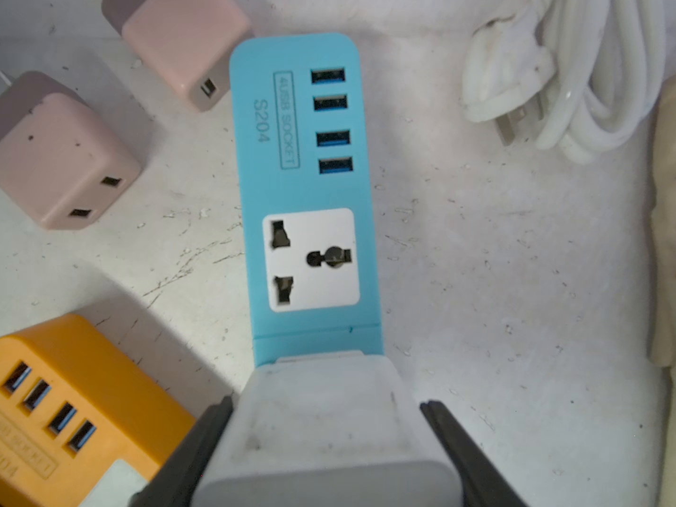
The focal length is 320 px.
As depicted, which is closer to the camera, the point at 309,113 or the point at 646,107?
the point at 309,113

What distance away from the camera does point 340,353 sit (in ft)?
0.393

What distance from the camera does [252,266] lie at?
0.117m

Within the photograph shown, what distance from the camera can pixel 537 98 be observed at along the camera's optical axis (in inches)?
5.05

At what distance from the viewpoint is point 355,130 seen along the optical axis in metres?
0.117

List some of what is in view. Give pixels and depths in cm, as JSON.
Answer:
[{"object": "blue strip", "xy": [303, 158], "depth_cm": 11.6}]

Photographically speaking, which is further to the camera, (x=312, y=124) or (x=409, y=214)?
(x=409, y=214)

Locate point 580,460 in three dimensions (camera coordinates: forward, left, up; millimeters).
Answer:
(160, -115, -92)

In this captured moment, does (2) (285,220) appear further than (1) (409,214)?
No

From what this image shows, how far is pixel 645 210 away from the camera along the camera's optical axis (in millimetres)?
157

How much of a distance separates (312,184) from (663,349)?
0.173 metres

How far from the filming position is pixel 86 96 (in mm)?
139

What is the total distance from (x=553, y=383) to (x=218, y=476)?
0.158m

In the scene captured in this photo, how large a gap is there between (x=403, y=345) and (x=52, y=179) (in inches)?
6.26

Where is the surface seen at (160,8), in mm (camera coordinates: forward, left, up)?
(115, 68, 87)

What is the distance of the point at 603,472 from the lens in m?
0.161

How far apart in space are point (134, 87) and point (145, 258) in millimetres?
74

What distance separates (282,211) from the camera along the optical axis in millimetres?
117
